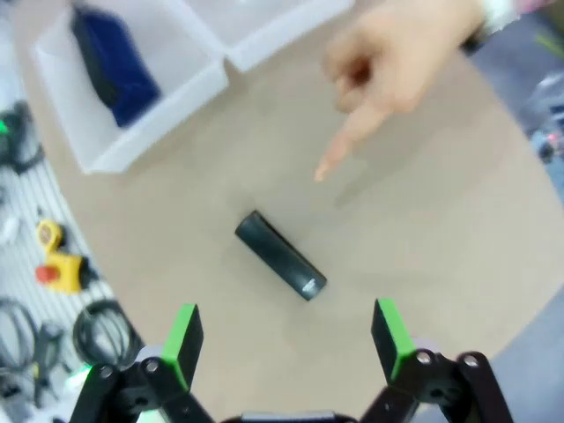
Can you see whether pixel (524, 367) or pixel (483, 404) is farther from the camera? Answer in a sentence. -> Of pixel (524, 367) and pixel (483, 404), the camera is farther from pixel (524, 367).
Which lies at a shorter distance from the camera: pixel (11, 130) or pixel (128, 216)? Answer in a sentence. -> Of pixel (11, 130) and pixel (128, 216), nearest the camera position is pixel (128, 216).
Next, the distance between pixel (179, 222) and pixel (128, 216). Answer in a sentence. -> The estimated distance from pixel (128, 216) to pixel (179, 222) is 78 millimetres.
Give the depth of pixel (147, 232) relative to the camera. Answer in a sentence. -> The camera sees pixel (147, 232) at a depth of 391 millimetres.
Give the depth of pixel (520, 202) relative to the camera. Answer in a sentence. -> Along the camera's viewing axis, pixel (520, 202) is 343 millimetres out.
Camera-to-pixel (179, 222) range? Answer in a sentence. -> Pixel (179, 222) sits 387 millimetres from the camera.
